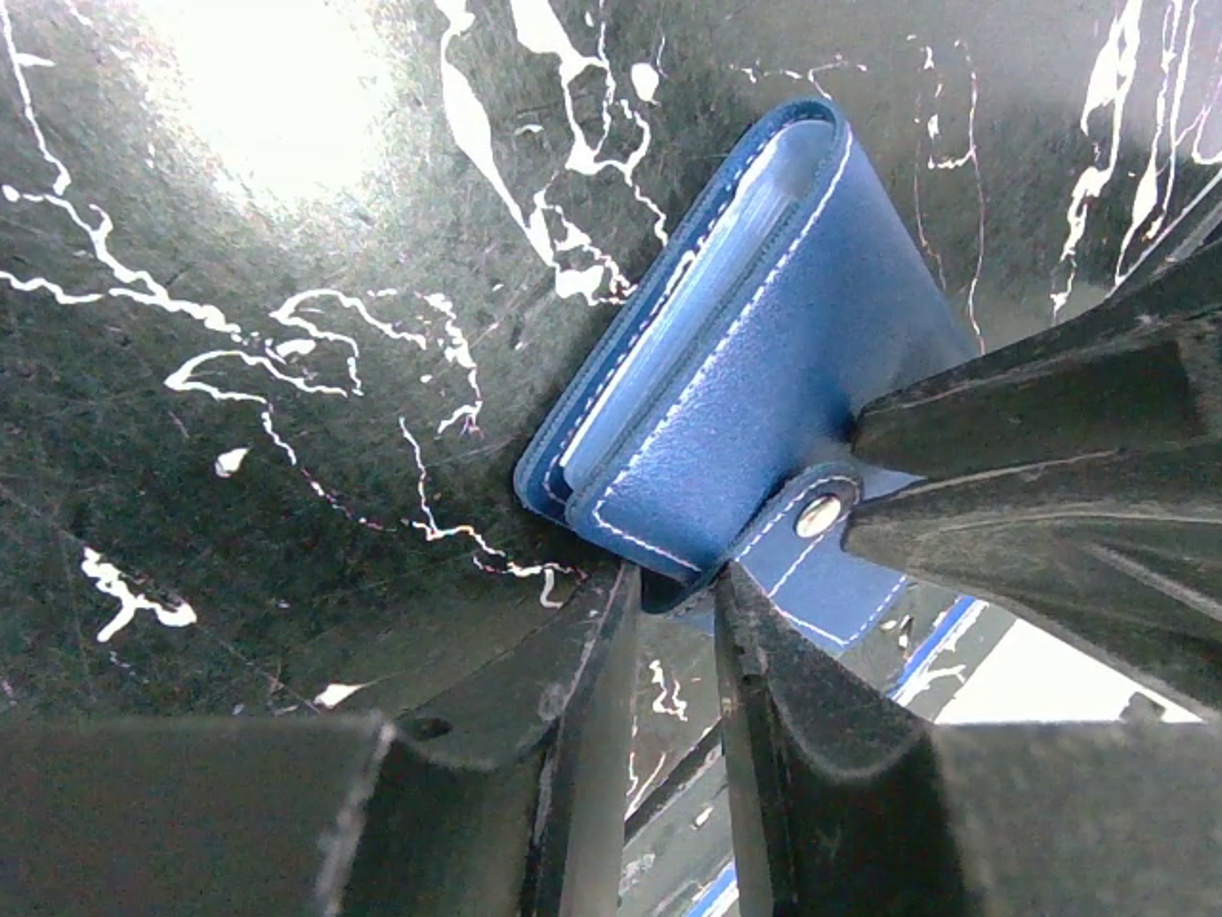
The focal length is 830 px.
**Actual length of the blue card holder, please. In millimetres, please. Roughly is fine. Tell me briefly.**
close to 74 mm

**Which of these is closer to the viewer: the tiny metal stud or the blue card holder? Tell me briefly.**
It's the blue card holder.

